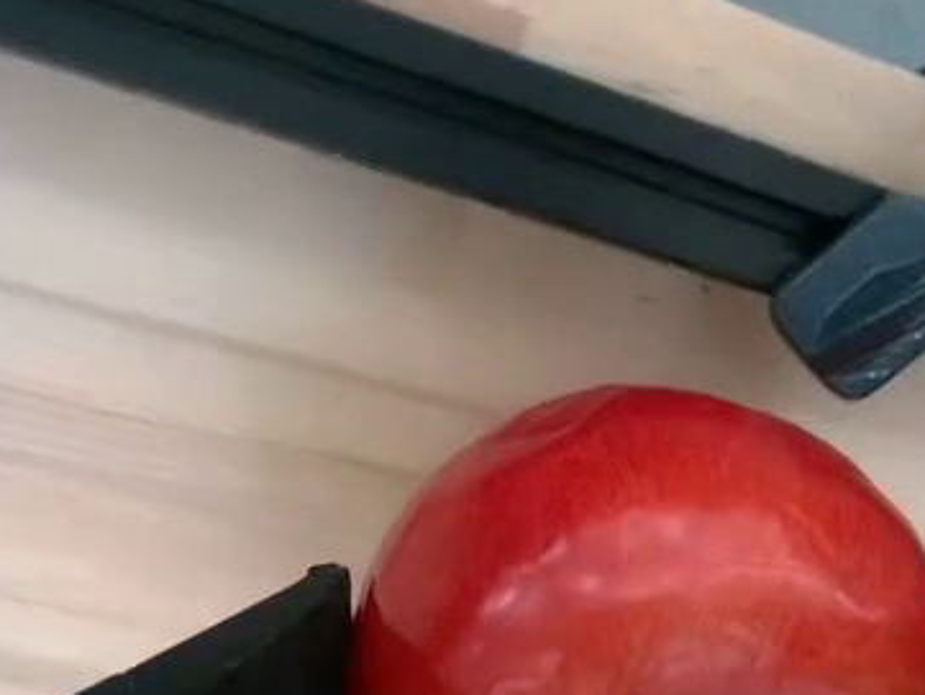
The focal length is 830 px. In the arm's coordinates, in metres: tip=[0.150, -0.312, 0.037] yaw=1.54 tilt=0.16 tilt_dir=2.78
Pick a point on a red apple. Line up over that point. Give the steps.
Red apple: at (639, 606)
Where the gripper would land: (660, 596)
Offset right in the picture: about -0.006 m
Offset up in the picture: about 0.010 m
Picture right, in the arm's axes = (cos(yaw), sin(yaw)) = (cos(1.54), sin(1.54)) = (0.031, 1.000)
Picture up, in the arm's axes = (-sin(yaw), cos(yaw)) = (-1.000, 0.031)
Move = offset right * picture right + offset up * picture up = -0.006 * (0.031, 1.000) + 0.010 * (-1.000, 0.031) = (-0.010, -0.006) m
Target = tip + move = (0.150, -0.312) + (-0.010, -0.006) = (0.140, -0.318) m
Length of the move = sqrt((-0.010)^2 + (-0.006)^2) = 0.012 m
Already lined up (within 0.02 m)? 0.012 < 0.02, so yes
